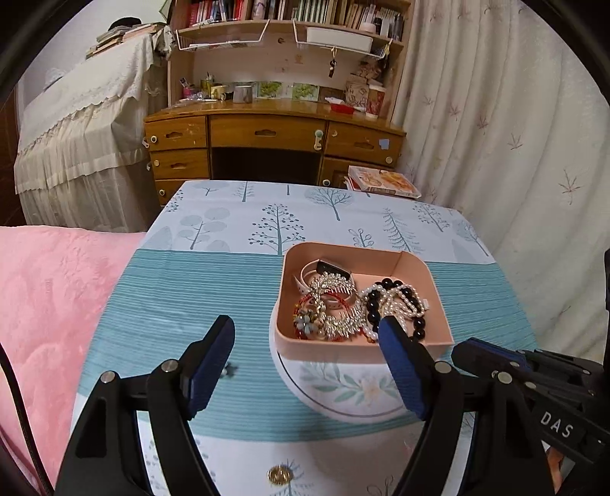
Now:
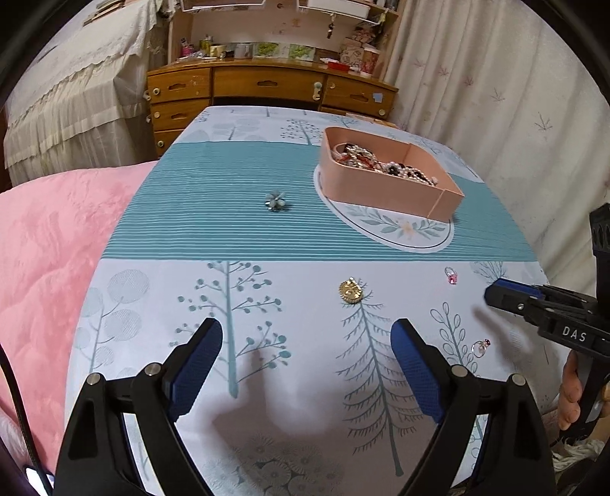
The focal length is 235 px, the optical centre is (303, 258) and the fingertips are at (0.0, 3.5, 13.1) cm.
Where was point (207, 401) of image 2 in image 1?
out of view
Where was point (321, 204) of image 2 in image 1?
[271, 365]
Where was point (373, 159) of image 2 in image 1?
[347, 289]
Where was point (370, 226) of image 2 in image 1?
[323, 394]
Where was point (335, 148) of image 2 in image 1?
[301, 273]
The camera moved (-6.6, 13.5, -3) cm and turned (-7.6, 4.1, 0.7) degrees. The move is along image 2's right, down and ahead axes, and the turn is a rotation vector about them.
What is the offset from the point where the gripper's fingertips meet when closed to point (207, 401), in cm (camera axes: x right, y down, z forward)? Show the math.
In image 1: out of view, so can't triangulate
Depth by eye ≈ 11.8 cm
Right of the camera ≈ -6.0 cm
Down from the camera ≈ 8.9 cm
Offset = (right, down, depth) − fingertips = (-6.0, 8.9, 11.8) − (0.0, 3.5, 13.1) = (-6.0, 5.4, -1.3) cm
If I closed now, would that point be between the fingertips? no
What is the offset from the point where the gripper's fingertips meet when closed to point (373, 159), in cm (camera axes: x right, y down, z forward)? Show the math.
In image 1: (347, 289)
Lens distortion: too large to triangulate
Depth by eye ≈ 29.0 cm
Right of the camera ≈ 9.5 cm
Down from the camera ≈ -13.6 cm
Offset = (right, down, depth) − fingertips = (9.5, -13.6, 29.0) − (0.0, 3.5, 13.1) = (9.5, -17.1, 15.9) cm
If I closed now, would that point be between the fingertips? no
